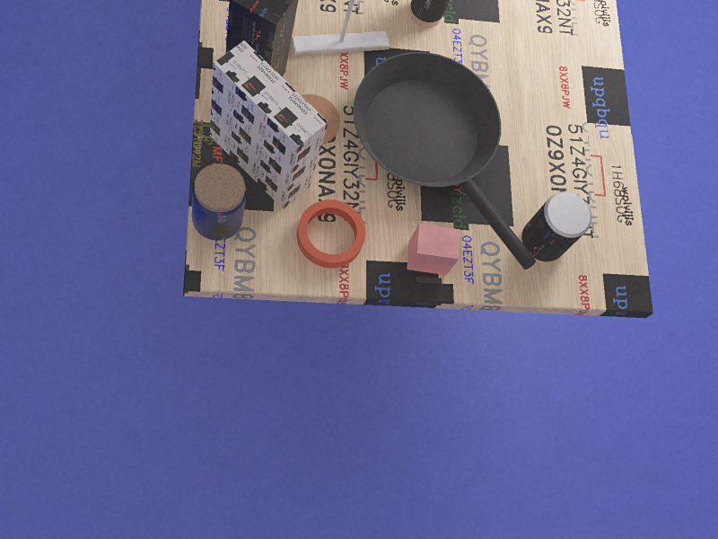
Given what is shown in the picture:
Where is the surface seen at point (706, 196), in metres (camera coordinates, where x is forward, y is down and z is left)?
(2.330, -0.181, -0.861)

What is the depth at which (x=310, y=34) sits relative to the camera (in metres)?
1.55

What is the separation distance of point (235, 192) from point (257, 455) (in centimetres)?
79.1

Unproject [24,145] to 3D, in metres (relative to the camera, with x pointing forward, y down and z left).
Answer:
(2.069, -0.271, 0.735)

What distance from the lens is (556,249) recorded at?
1.43 m

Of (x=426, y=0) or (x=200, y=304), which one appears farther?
(x=200, y=304)

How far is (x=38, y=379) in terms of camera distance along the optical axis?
1.90 metres

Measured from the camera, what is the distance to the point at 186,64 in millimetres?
2207

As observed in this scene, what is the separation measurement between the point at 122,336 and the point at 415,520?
717 mm

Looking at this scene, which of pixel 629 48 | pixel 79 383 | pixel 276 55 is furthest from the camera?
pixel 629 48

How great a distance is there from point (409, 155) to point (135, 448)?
0.85 meters

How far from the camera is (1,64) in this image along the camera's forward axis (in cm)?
212.6

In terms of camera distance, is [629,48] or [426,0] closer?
[426,0]

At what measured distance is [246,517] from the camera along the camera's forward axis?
6.167ft

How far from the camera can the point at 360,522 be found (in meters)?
1.92

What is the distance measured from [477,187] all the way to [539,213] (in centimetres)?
10.7

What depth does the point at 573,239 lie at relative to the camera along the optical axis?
1.39m

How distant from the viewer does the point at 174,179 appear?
2.10m

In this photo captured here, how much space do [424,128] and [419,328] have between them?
0.67m

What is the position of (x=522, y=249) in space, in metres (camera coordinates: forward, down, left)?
(1.401, -0.030, -0.244)

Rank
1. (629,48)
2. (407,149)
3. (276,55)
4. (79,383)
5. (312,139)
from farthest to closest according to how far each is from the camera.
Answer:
(629,48), (79,383), (407,149), (276,55), (312,139)

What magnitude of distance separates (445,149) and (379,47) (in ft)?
0.68

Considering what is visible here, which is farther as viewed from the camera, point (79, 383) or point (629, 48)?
point (629, 48)
